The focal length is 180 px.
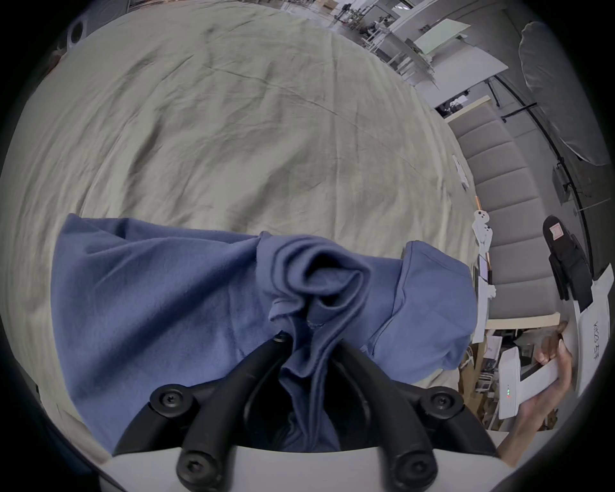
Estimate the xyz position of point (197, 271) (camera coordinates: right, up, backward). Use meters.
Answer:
(-0.066, -0.015, -0.095)

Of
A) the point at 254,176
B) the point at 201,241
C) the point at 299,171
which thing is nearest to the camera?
the point at 201,241

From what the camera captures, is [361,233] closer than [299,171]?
No

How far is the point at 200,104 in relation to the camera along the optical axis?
11.2 cm

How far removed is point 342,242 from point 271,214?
2.57 inches

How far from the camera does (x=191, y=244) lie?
0.327 ft

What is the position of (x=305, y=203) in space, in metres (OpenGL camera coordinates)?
(-0.002, 0.035, -0.145)

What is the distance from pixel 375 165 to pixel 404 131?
19.6 cm

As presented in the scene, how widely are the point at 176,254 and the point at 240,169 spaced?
0.248 ft

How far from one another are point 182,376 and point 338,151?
23.8cm

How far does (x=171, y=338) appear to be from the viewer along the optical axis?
84 millimetres

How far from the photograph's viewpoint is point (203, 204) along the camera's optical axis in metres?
0.108

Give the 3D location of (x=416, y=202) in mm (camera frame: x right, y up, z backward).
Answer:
(168, 68, -244)

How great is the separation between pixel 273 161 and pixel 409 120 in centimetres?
42.1

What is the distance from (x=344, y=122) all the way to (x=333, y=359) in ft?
0.805

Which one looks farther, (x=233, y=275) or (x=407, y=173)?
(x=407, y=173)

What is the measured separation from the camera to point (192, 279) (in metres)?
0.094

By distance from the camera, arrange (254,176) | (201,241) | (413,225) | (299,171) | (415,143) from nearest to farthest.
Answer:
1. (201,241)
2. (254,176)
3. (299,171)
4. (413,225)
5. (415,143)

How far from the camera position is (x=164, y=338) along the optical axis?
82mm

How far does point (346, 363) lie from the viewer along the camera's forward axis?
6.7cm

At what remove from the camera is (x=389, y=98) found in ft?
1.035

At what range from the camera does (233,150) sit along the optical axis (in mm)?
123

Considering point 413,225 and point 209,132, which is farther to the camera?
point 413,225
